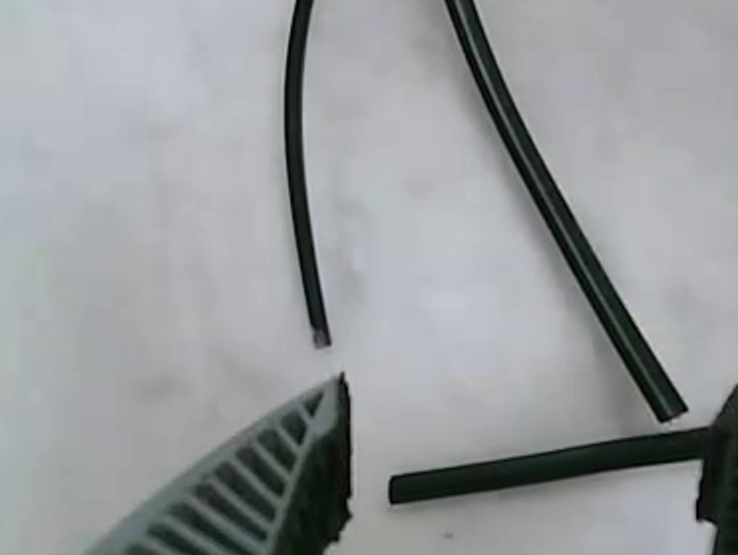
What's the range from the camera to pixel (526, 255) (cm)? Reply in plain English.
About 14cm.
Pixel (372, 205) is how far from the camera (cm)? Reply in plain English.
Looks like 15cm.
Quick one: depth of pixel (552, 104) (cm)? Reply in plain English.
About 14cm from the camera.
How far does the camera sit from pixel (315, 60) (cm)? Reply in plain English.
Somewhere near 16cm.
